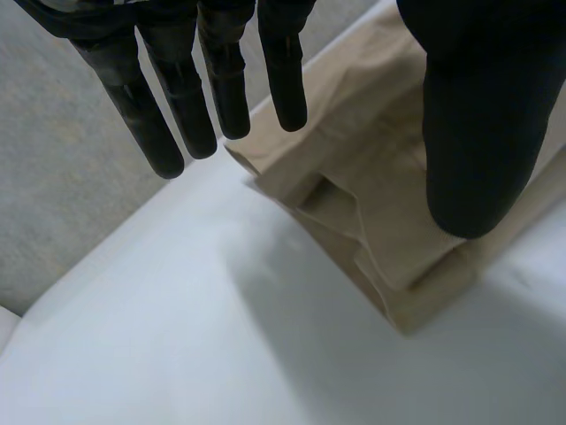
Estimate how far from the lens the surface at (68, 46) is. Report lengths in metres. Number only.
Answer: 0.465
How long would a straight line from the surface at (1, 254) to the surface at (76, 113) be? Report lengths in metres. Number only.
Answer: 0.238
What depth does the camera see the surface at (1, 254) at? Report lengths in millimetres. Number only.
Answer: 509
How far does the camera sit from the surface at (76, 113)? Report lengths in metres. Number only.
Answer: 0.491
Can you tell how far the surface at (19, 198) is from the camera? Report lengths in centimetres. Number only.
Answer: 49.6
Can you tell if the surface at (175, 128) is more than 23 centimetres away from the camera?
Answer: Yes.
